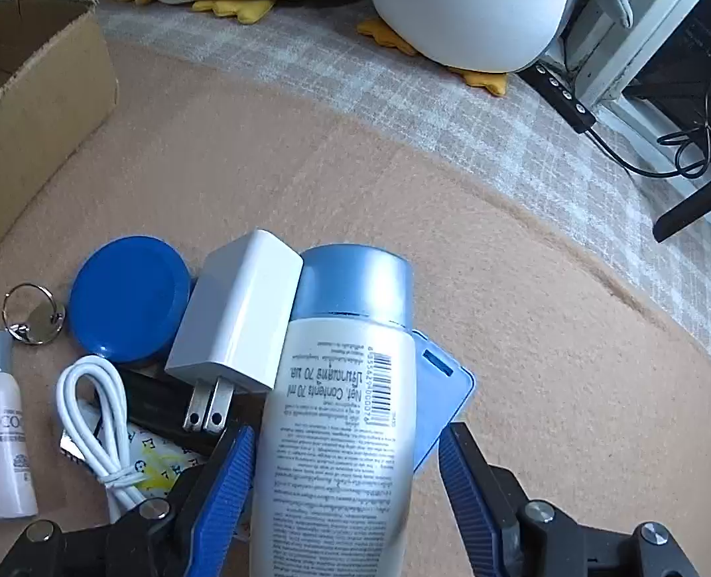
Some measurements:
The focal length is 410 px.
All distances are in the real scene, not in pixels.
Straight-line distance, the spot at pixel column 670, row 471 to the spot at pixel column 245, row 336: 229 mm.
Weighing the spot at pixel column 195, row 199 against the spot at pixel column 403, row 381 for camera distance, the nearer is the spot at pixel column 403, row 381.
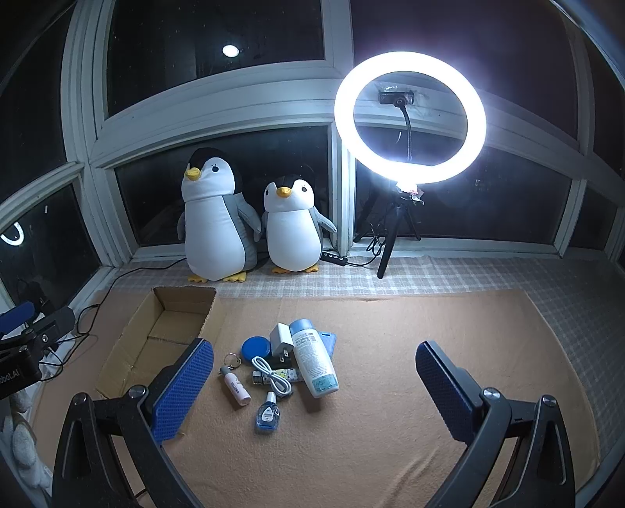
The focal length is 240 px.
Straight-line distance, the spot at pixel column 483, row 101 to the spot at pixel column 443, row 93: 116 mm.
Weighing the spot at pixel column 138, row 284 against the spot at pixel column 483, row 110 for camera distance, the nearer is the spot at pixel column 483, row 110.
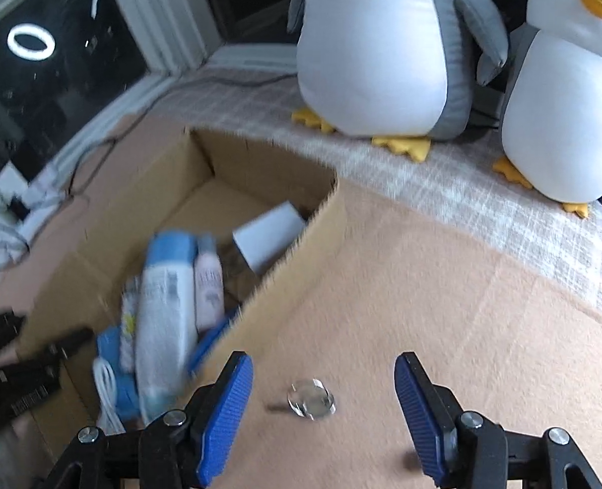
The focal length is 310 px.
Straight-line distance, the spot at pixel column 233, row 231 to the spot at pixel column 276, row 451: 168 mm.
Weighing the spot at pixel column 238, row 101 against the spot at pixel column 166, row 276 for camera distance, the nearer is the spot at pixel column 166, row 276.
